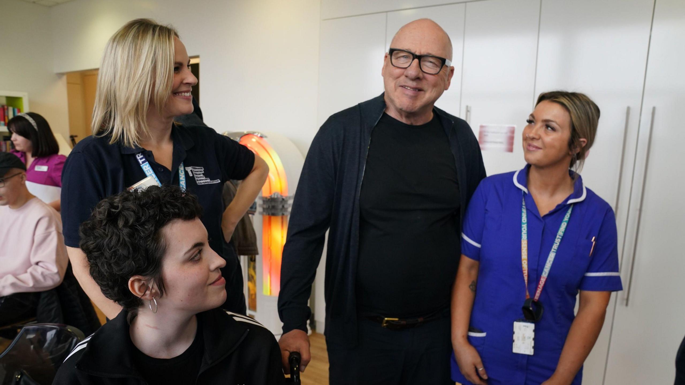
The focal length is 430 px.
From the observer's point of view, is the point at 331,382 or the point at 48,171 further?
the point at 48,171

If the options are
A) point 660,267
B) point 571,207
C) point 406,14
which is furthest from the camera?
point 406,14

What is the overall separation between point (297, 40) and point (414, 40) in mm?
2699

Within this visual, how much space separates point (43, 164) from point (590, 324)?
4.23m

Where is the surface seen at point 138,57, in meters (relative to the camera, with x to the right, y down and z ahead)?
(-0.63, -0.42, 1.33)

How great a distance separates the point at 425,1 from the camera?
3.29m

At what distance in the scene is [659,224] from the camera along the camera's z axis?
271 centimetres

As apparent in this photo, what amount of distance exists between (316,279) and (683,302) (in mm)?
2678

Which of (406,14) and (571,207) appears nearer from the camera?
(571,207)

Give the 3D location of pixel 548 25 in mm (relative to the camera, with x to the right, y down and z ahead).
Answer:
(1379, -1117, 2877)

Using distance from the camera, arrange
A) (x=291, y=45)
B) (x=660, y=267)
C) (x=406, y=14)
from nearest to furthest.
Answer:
(x=660, y=267)
(x=406, y=14)
(x=291, y=45)

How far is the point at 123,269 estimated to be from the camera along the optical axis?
3.60 ft

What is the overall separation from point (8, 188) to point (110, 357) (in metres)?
2.14

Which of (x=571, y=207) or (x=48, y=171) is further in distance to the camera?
(x=48, y=171)

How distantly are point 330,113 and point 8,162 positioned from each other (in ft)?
7.67

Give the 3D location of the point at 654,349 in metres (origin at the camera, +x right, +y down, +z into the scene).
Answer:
(2.02, 1.01, 2.78)

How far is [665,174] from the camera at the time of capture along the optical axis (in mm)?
2672

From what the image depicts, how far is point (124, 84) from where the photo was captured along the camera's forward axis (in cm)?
133

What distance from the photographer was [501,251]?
159cm

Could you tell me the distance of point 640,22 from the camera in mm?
2627

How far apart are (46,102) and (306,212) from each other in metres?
6.78

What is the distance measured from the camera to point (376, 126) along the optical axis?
1641mm

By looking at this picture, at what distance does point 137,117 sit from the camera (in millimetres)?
1374
